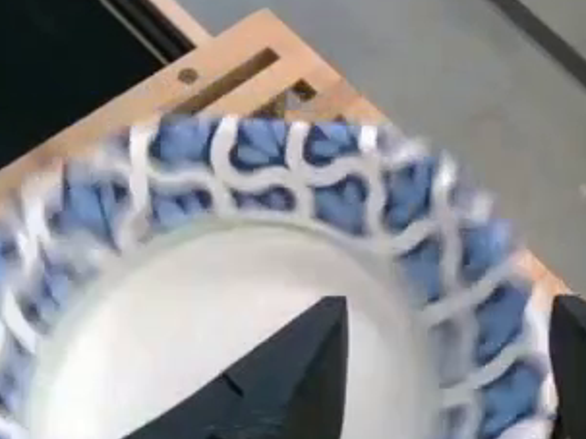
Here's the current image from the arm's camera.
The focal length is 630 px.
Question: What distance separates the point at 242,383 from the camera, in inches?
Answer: It's roughly 3.0 in from the lens.

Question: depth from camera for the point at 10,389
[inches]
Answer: The depth is 8.8 in.

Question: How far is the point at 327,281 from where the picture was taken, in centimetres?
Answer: Roughly 24.0 cm.

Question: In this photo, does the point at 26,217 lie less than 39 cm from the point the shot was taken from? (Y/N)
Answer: Y.

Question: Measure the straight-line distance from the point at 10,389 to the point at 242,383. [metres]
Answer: Close to 0.174 m.

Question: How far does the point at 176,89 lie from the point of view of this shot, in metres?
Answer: Around 0.302 m.

